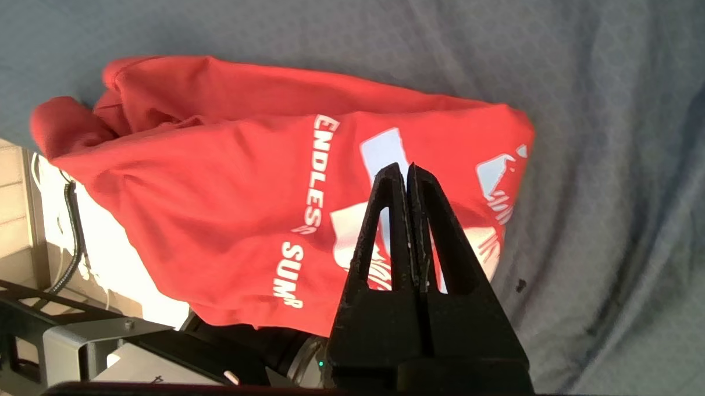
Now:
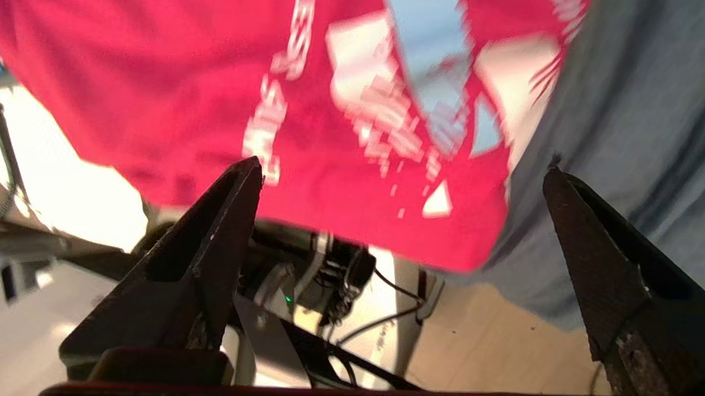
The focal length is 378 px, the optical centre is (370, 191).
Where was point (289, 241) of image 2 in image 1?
hidden
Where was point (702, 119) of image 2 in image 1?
[623, 264]
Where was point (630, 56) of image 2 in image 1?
[561, 217]
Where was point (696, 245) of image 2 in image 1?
[643, 358]
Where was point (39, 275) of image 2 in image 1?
[108, 355]
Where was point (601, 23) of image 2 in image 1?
[536, 194]
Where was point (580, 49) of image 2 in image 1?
[524, 211]
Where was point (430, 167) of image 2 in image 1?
hidden
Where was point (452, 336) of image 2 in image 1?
out of view
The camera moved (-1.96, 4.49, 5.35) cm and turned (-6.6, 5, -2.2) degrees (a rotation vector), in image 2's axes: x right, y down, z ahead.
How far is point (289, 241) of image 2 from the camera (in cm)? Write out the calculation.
Same point in image 1: hidden, so can't triangulate
Estimated depth: about 72.6 cm
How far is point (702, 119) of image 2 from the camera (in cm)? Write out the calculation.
Same point in image 1: (623, 264)
Lens distortion: small
With the camera's turn undone = (623, 264) rotated by (6.6, -5, 2.2) degrees = (572, 225)
Disparity in x = 572 - 702 = -130 px
Pixels from centre = 572 - 370 = 202 px
Depth = (focal length * move right - pixels from centre * move ahead) / disparity = (378 * (-1.96) - 202 * 5.35) / (-130) = (-740.88 - 1080.7) / (-130) = -1821.58 / (-130) = 14.0 cm
